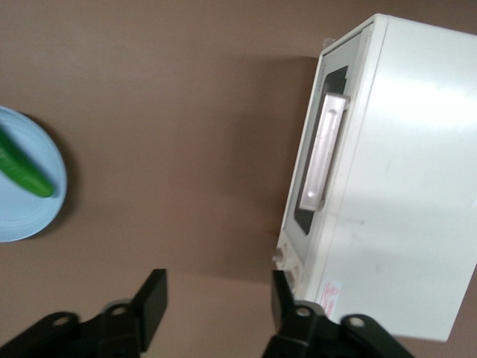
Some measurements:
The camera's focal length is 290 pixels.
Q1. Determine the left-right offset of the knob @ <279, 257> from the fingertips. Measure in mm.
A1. 68 millimetres to the right

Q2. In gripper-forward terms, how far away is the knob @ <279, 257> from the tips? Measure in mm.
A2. 285 millimetres

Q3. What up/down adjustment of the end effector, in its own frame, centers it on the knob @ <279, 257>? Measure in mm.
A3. 107 millimetres down

